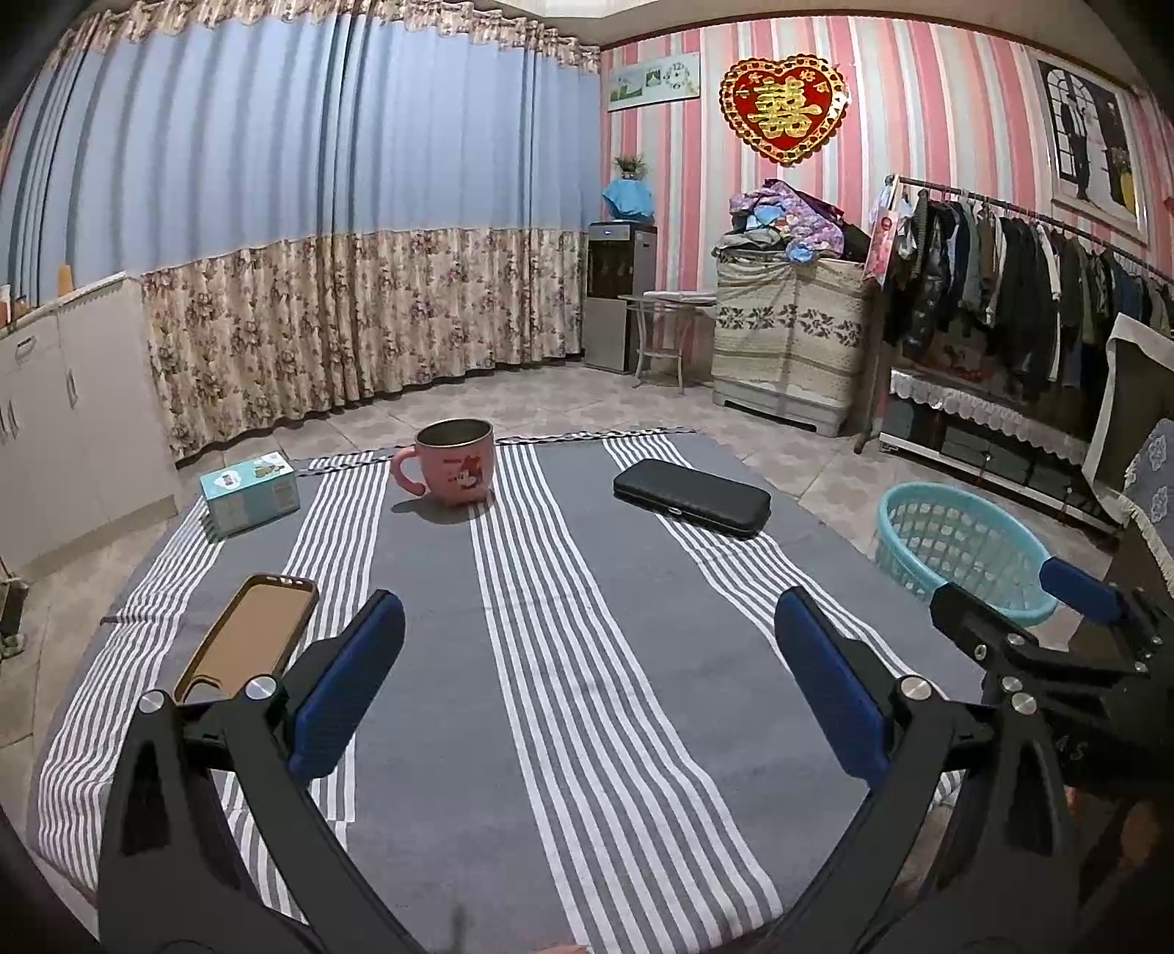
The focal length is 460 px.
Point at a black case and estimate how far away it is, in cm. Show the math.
Location: (694, 497)
Endpoints: (620, 472), (768, 520)
Span in pixels = sqrt((768 - 620)^2 + (520 - 472)^2) = 156 px
True span ≈ 16.0 cm
Distance = focal length * true span / span in pixels = 460 * 16.0 / 156 = 47.2 cm
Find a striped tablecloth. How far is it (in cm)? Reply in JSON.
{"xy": [558, 588], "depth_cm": 33.2}
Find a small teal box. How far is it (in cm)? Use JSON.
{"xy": [250, 492], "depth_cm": 36.8}
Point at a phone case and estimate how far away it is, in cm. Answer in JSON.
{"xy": [250, 635], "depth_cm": 24.5}
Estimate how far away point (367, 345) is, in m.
2.202
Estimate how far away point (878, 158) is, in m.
1.645
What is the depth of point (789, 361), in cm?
202.1
